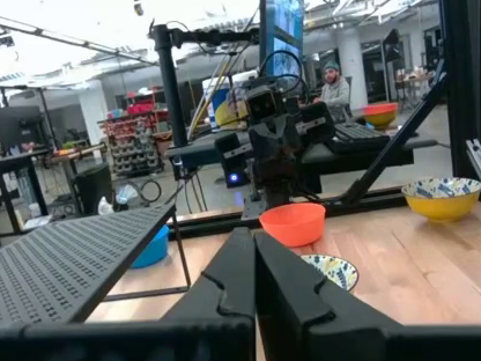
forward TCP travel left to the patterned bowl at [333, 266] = 27.4 cm.
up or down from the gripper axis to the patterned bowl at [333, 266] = Down.
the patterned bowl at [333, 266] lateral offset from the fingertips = Right 11.5 cm.
